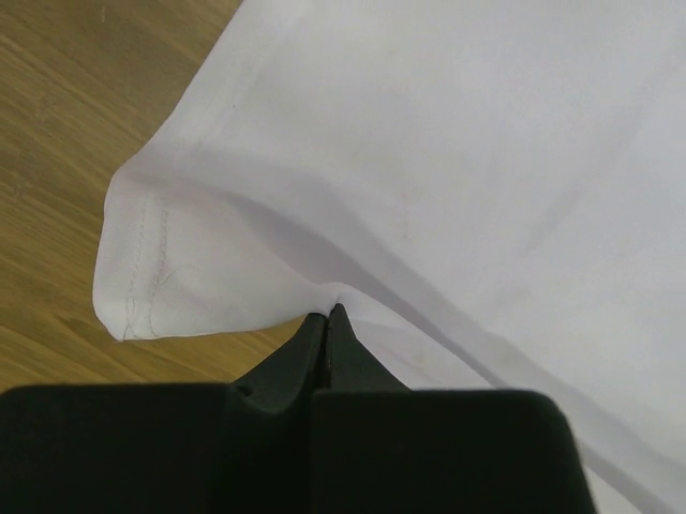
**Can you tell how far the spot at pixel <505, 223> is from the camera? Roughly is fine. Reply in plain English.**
It's about 0.19 metres away.

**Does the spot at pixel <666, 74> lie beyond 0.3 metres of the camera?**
no

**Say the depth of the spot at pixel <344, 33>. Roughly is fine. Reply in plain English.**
Depth: 0.16 metres.

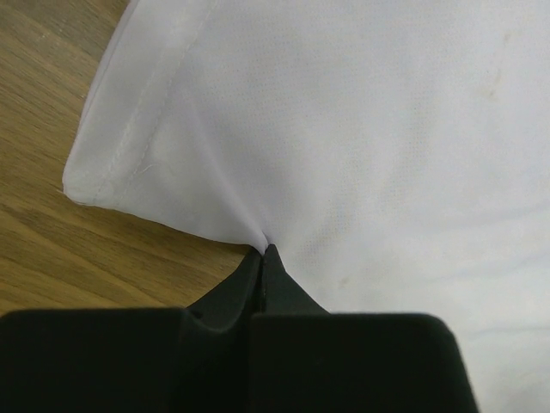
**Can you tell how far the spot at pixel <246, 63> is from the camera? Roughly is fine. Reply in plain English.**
It's about 0.11 metres away.

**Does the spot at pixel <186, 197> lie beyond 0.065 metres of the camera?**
yes

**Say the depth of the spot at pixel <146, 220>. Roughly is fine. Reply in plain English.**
Depth: 0.14 metres.

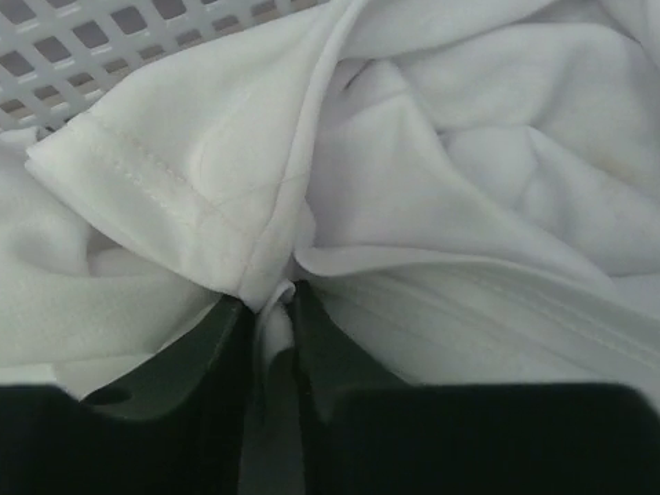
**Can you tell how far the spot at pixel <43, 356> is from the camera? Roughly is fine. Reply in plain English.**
It's about 0.12 metres away.

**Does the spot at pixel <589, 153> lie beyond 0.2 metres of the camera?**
no

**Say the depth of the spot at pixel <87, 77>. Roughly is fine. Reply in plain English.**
Depth: 0.14 metres.

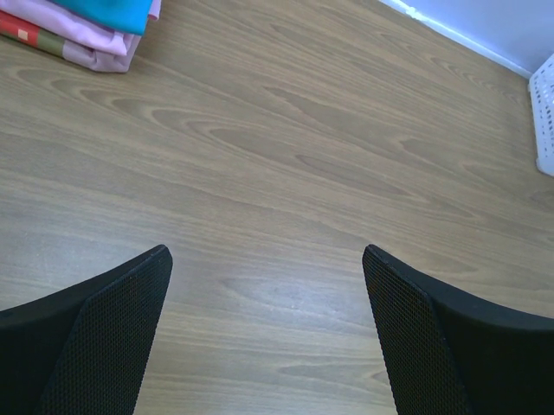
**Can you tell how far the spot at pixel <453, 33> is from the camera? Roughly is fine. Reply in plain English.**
It's about 0.56 metres away.

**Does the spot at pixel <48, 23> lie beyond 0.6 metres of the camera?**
no

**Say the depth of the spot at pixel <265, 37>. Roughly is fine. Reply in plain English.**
Depth: 0.40 metres.

